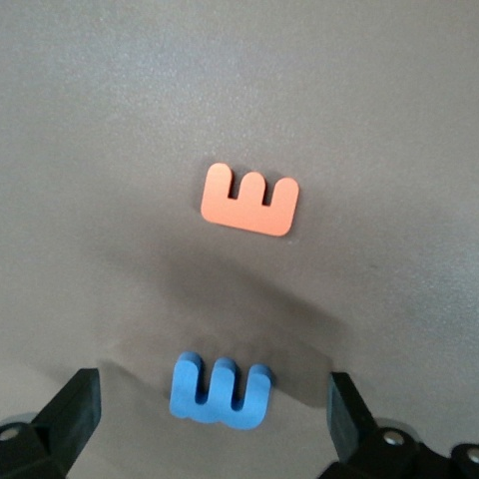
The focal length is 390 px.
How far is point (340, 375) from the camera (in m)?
0.14
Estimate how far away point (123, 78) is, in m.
0.14
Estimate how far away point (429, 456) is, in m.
0.10
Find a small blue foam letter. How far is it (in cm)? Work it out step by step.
Position in the image: (217, 406)
Edges: (172, 383), (268, 400)
Size in the image = sqrt((268 - 172)**2 + (400 - 383)**2) = 97 px
True size ~ 3.6 cm
Depth = focal length * true size / size in the image = 390 * 3.6 / 97 = 14.5 cm
